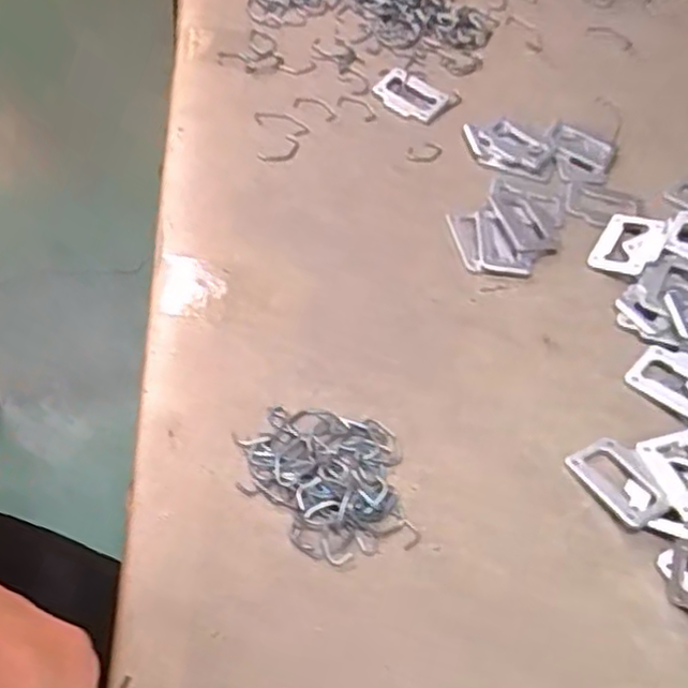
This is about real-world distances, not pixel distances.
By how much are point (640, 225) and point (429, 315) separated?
6.67 inches

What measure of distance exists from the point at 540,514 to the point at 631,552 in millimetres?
48

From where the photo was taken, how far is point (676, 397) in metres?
0.446

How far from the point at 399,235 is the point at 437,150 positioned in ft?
0.311

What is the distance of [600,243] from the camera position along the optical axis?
1.709 feet

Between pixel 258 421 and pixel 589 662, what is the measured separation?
0.198 m

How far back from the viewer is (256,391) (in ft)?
1.306

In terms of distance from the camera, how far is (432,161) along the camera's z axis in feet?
1.801

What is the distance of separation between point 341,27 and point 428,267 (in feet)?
0.848

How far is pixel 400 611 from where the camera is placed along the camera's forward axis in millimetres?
339

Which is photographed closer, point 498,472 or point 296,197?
point 498,472

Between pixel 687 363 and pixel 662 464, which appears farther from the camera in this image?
pixel 687 363

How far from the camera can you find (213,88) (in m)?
0.556

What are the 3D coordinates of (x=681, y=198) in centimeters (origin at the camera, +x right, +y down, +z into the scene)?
(23.6, -9.9, 56.7)

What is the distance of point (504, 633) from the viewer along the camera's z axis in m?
0.340

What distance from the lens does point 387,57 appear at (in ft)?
2.027

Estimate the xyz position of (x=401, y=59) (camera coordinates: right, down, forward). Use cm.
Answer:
(4.2, -21.9, 61.3)

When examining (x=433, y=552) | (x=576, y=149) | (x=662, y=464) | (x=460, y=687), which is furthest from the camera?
(x=576, y=149)

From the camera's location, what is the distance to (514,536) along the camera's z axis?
37.3 centimetres

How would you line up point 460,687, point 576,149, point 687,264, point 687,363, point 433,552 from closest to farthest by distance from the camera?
point 460,687
point 433,552
point 687,363
point 687,264
point 576,149

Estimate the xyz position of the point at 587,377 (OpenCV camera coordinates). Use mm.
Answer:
(142, 22, 450)

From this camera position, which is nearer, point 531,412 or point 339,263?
point 531,412

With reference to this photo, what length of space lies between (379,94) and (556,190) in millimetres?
149
